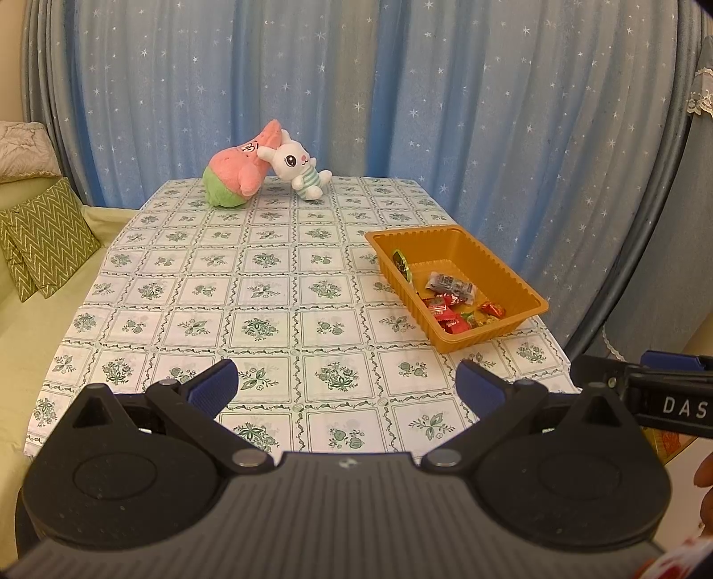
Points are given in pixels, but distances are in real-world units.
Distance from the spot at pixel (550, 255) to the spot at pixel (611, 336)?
436 millimeters
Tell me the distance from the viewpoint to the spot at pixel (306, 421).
346 millimeters
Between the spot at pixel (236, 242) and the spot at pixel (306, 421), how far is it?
400 millimeters
